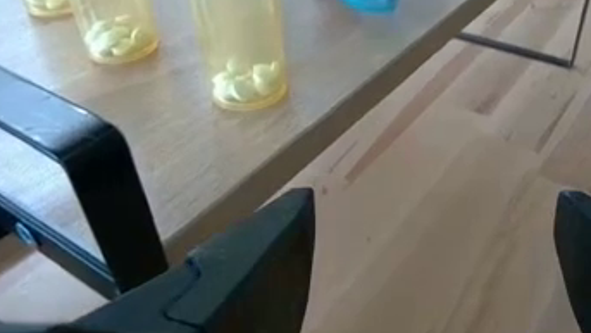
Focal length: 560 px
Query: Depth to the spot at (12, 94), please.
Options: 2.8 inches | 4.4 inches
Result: 4.4 inches
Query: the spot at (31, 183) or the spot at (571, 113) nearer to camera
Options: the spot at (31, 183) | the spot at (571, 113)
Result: the spot at (31, 183)
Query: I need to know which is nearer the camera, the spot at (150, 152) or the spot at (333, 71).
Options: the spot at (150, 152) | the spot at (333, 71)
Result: the spot at (150, 152)
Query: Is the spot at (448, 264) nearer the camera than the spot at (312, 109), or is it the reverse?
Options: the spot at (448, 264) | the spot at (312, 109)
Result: the spot at (312, 109)
